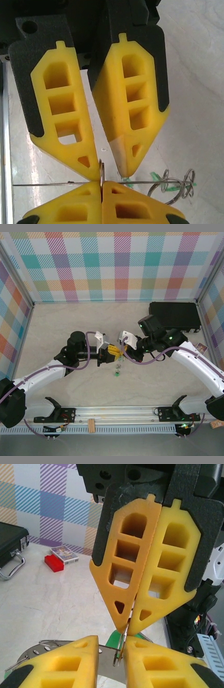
Query: Now determine: the surface at (175,5) or the surface at (37,19), which is farther from the camera?
Result: the surface at (175,5)
Query: Work out how far the surface at (144,162) is from the camera's viewpoint.
Result: roughly 34.0 cm
Query: Range to the surface at (159,57)?
Result: roughly 9.7 cm
